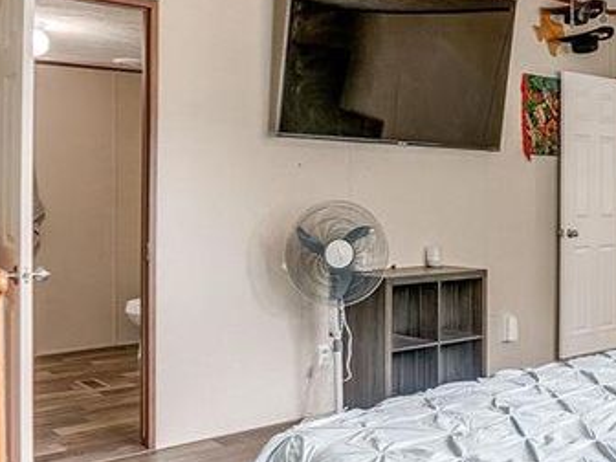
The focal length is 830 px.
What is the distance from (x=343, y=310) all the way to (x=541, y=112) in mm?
2164

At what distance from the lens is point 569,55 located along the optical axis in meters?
5.77

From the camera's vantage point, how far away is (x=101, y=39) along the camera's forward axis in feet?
18.6

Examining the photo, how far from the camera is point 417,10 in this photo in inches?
182

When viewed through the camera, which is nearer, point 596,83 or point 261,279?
point 261,279

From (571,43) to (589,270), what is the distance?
6.17 ft

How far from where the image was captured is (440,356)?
4.70 metres

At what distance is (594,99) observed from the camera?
18.9ft

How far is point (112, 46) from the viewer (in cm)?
593

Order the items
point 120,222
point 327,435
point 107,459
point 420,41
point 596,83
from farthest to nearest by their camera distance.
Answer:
point 120,222 → point 596,83 → point 420,41 → point 107,459 → point 327,435

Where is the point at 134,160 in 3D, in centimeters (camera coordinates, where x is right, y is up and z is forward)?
(-135, 57, 687)

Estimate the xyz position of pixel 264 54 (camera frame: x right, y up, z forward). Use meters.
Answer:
(-0.21, 0.91, 4.30)

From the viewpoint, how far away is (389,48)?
456 cm

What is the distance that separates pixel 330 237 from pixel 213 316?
2.26 ft

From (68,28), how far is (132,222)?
1.91 metres

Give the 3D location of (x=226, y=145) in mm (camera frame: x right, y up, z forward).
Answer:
(-388, 429, 4210)

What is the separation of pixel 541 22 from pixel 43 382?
12.8 feet

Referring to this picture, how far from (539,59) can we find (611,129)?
829 millimetres

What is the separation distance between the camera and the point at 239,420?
429 cm

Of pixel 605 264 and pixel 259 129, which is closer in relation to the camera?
pixel 259 129

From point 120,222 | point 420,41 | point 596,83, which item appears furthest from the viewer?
point 120,222

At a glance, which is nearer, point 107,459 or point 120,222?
point 107,459

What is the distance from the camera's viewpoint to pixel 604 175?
5872mm
